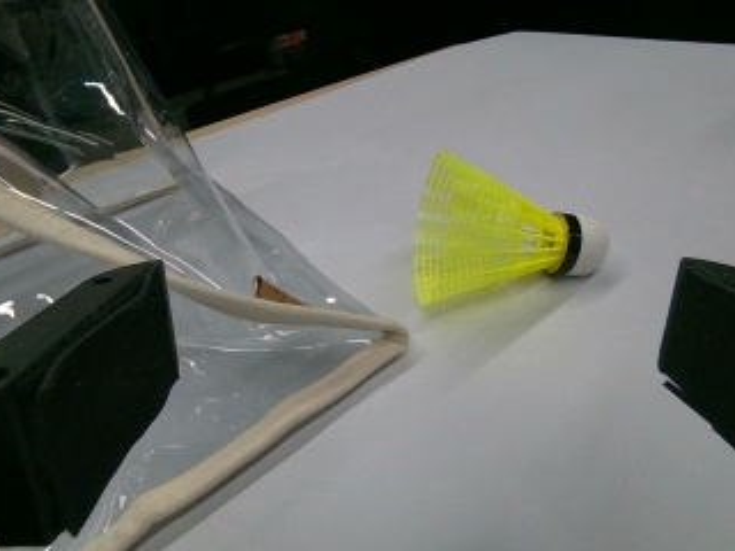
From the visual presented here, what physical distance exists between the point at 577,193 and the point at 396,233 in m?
0.107

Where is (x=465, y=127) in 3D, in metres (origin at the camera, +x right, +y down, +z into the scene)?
(0.076, -0.115, 0.385)

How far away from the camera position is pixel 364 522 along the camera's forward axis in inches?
5.52

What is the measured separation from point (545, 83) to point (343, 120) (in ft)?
0.627

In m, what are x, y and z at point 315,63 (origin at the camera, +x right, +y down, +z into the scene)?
(-0.148, -0.612, 1.437)

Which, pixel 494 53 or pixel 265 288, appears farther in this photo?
pixel 494 53

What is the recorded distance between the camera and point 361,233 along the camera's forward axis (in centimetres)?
27.2

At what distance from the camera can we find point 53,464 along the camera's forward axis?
6.3 centimetres

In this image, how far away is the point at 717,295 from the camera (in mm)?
76

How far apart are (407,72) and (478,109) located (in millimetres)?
148

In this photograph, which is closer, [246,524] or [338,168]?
[246,524]

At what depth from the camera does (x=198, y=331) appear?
216mm

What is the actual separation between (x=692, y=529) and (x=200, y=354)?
175 mm

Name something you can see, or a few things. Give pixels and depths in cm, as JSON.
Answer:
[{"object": "shuttlecock", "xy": [494, 230], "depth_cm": 20.2}]

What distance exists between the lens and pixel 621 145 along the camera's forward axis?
32.4 centimetres

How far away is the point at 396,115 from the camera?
423 mm

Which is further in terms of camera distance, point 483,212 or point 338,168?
point 338,168

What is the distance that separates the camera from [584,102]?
15.71 inches
